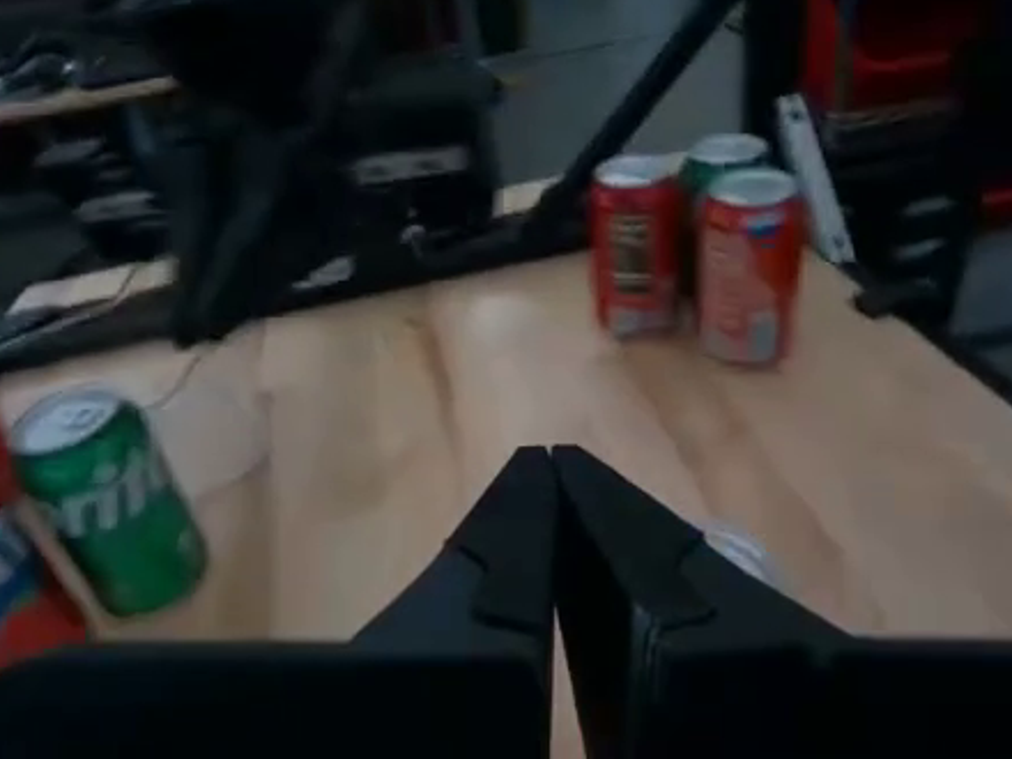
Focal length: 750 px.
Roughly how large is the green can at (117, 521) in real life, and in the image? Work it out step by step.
Real size ≈ 12.7 cm
Endpoints: (57, 393), (157, 607)
Size in the image = √((157 − 57)² + (607 − 393)²) = 236 px
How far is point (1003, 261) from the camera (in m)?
2.15
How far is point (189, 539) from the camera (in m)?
0.41
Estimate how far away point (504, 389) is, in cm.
53.6
